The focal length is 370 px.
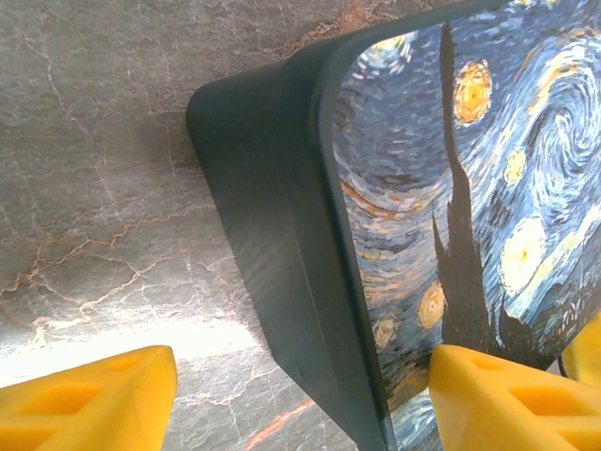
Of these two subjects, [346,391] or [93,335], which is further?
[93,335]

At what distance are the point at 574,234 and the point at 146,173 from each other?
0.455 ft

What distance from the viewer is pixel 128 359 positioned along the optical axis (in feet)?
0.268

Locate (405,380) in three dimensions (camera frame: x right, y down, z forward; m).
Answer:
(0.026, 0.036, 0.086)

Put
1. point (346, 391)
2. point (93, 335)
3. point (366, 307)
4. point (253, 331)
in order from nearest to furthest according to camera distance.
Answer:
point (366, 307)
point (346, 391)
point (93, 335)
point (253, 331)

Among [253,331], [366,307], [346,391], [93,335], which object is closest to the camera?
[366,307]

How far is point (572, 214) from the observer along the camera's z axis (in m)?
0.114

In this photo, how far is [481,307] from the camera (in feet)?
0.320

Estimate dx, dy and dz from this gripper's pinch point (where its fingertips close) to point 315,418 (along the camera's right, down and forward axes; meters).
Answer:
(0.008, 0.062, 0.091)

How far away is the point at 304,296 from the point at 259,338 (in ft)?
0.239

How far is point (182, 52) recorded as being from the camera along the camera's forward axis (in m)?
0.113

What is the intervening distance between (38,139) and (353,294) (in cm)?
9.2

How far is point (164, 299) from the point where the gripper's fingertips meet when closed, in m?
0.059

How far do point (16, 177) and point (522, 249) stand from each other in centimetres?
13.9

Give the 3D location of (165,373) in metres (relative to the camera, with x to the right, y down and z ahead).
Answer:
(-0.031, 0.035, 0.089)

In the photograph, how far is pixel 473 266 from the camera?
0.090 m

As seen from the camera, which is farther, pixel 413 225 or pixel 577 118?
pixel 577 118

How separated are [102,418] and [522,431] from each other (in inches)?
2.68

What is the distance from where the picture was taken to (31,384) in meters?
0.070

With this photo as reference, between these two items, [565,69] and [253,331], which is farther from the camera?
[253,331]

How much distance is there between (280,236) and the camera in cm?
8.6

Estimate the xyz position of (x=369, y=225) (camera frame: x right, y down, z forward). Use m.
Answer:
(0.013, 0.000, 0.068)

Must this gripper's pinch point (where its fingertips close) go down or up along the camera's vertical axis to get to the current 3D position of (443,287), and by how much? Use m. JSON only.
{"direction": "up", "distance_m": 0.020}

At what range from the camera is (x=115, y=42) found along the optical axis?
103 mm

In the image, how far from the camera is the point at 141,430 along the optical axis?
0.076 meters

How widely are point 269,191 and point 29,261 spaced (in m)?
0.075

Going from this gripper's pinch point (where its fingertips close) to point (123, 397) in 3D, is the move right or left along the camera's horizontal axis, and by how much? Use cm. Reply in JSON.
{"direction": "left", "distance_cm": 3.3}
